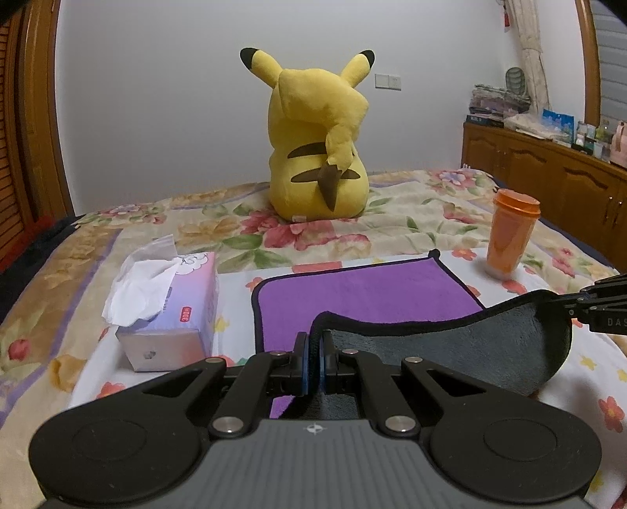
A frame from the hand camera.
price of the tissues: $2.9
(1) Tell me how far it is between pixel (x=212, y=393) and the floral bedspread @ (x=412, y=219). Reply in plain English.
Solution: Close to 65.0 cm.
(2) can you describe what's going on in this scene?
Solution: a black robot gripper is in front of a bed with a folded-over purple and grey cloth on it. a tissue box and an orange cup with a lid sit on either side of the cloth, and a yellow plush toy with black-tipped ears is behind it. there's a wooden cabinet with various items on top at the right.
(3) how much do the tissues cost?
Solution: the tissues cost $2.9.
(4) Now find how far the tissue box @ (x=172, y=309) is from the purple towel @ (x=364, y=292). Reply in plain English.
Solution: ~23.7 cm
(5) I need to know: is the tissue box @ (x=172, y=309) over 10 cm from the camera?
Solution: Yep.
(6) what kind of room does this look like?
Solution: a bedroom
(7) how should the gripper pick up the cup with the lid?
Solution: gently around its sides, keeping it upright
